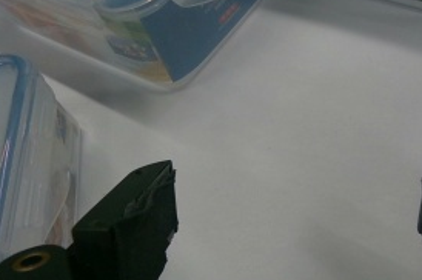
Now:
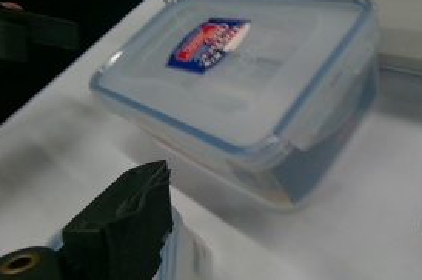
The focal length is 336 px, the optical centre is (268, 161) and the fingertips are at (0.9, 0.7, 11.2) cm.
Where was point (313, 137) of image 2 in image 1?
out of view
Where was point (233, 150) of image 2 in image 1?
out of view
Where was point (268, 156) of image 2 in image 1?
[139, 2]
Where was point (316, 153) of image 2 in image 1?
[196, 21]
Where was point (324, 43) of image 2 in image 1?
out of view
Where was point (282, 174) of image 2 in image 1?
[158, 37]
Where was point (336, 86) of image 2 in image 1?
out of view
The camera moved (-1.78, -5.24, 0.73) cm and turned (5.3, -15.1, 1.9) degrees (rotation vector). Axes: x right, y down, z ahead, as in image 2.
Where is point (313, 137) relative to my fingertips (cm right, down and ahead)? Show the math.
Match in image 1: out of view, so can't triangulate
Depth by eye ≈ 16.5 cm
Right of the camera = (x - centre x) · depth / focal length = (313 - 268) · 16.5 / 336 = 2.2 cm
Down from the camera = (y - centre y) · depth / focal length = (137 - 161) · 16.5 / 336 = -1.2 cm
Offset = (right, down, depth) - fingertips = (2.2, -1.2, 16.5) - (0.9, 0.7, 11.2) = (1.3, -1.9, 5.3) cm
Between the fingers? no
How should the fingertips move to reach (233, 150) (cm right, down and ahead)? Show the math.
Match in image 1: out of view, so can't triangulate
Depth by eye ≈ 16.0 cm
Right of the camera = (x - centre x) · depth / focal length = (233 - 268) · 16.0 / 336 = -1.7 cm
Down from the camera = (y - centre y) · depth / focal length = (150 - 161) · 16.0 / 336 = -0.5 cm
Offset = (right, down, depth) - fingertips = (-1.7, -0.5, 16.0) - (0.9, 0.7, 11.2) = (-2.6, -1.2, 4.8) cm
Between the fingers? no
